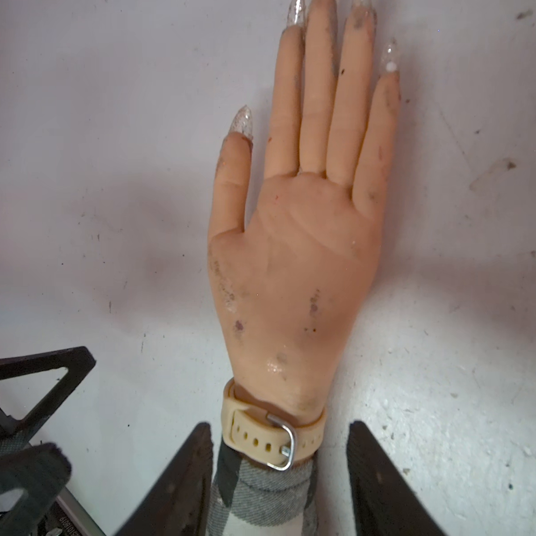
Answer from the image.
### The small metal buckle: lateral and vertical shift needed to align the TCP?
right 0.0 inches, down 1.5 inches

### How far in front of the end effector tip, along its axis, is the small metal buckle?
around 0.9 inches

